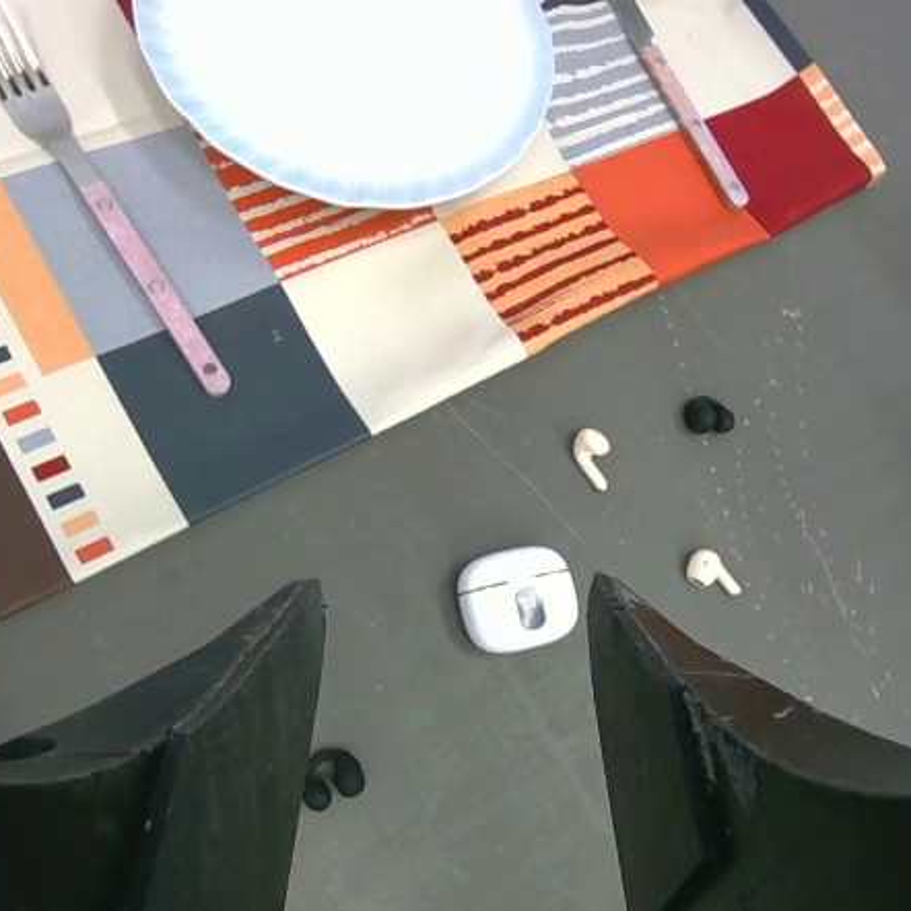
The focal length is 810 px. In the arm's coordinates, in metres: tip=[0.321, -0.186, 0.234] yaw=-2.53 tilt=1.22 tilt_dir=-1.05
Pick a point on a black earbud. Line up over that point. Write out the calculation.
Black earbud: pixel (334, 763)
Where the gripper would land: (334, 700)
Gap right in the picture ≈ 0.001 m
Gap up in the picture ≈ -0.026 m
Picture right, in the arm's axes = (cos(yaw), sin(yaw)) = (cos(-2.53), sin(-2.53)) = (-0.819, -0.574)
Picture up, in the arm's axes = (-sin(yaw), cos(yaw)) = (0.574, -0.819)
Move = gap right × picture right + gap up × picture up = 0.001 × (-0.819, -0.574) + (-0.026) × (0.574, -0.819) = (-0.016, 0.021) m
Goal = tip + move = (0.321, -0.186) + (-0.016, 0.021) = (0.305, -0.165) m
Distance to move = √((-0.016)² + 0.021²) = 0.026 m
Lined up already (within 0.02 m)? 0.026 ≥ 0.02, so no
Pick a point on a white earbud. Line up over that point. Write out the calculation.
White earbud: pixel (590, 444)
Where the gripper would land: (334, 700)
Gap right in the picture ≈ 0.119 m
Gap up in the picture ≈ 0.126 m
Picture right, in the arm's axes = (cos(yaw), sin(yaw)) = (cos(-2.53), sin(-2.53)) = (-0.819, -0.574)
Picture up, in the arm's axes = (-sin(yaw), cos(yaw)) = (0.574, -0.819)
Move = gap right × picture right + gap up × picture up = 0.119 × (-0.819, -0.574) + 0.126 × (0.574, -0.819) = (-0.025, -0.171) m
Goal = tip + move = (0.321, -0.186) + (-0.025, -0.171) = (0.296, -0.357) m
Distance to move = √((-0.025)² + (-0.171)²) = 0.173 m
Lined up already (within 0.02 m)? 0.173 ≥ 0.02, so no
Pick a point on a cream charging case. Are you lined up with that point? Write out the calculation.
Cream charging case: pixel (516, 592)
Where the gripper would land: (334, 700)
Gap right in the picture ≈ 0.076 m
Gap up in the picture ≈ 0.047 m
Picture right, in the arm's axes = (cos(yaw), sin(yaw)) = (cos(-2.53), sin(-2.53)) = (-0.819, -0.574)
Picture up, in the arm's axes = (-sin(yaw), cos(yaw)) = (0.574, -0.819)
Move = gap right × picture right + gap up × picture up = 0.076 × (-0.819, -0.574) + 0.047 × (0.574, -0.819) = (-0.035, -0.082) m
Goal = tip + move = (0.321, -0.186) + (-0.035, -0.082) = (0.286, -0.268) m
Distance to move = √((-0.035)² + (-0.082)²) = 0.089 m
Lined up (within 0.02 m)? 0.089 ≥ 0.02, so no
